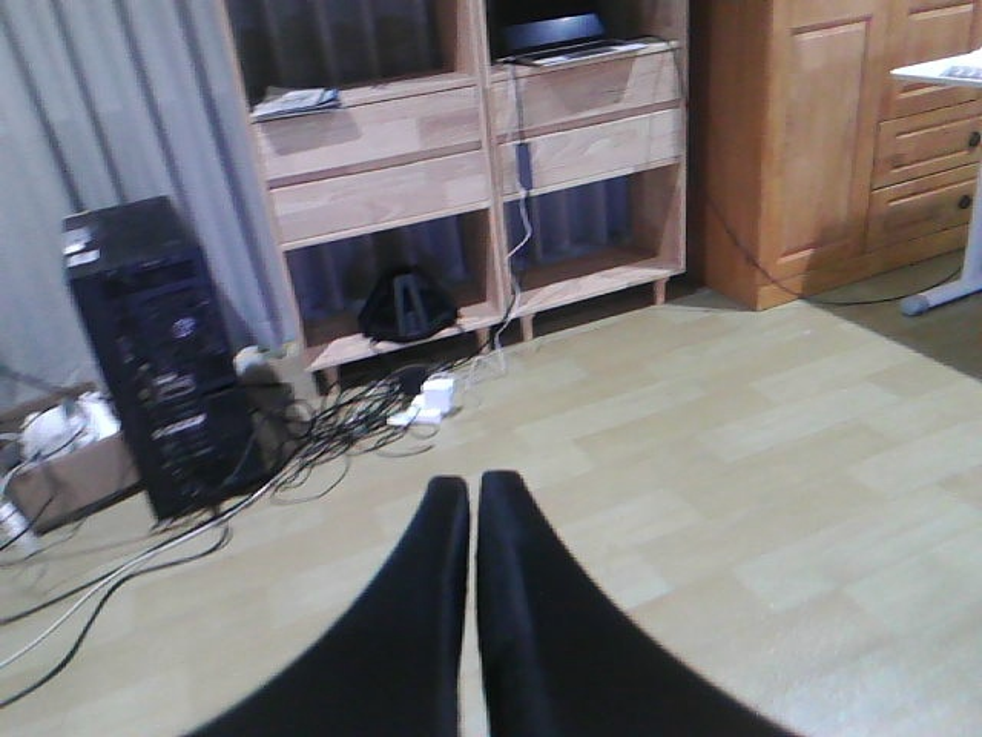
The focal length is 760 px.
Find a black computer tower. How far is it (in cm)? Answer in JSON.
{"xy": [154, 353], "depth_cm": 154.0}
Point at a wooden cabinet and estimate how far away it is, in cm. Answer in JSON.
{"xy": [798, 138], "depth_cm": 207.1}
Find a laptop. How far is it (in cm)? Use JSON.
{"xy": [559, 33], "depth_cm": 207.7}
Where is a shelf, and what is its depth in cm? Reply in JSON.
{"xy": [385, 186], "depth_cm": 190.0}
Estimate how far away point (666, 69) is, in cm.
203.9
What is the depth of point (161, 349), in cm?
154.4
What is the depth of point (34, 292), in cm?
207.8
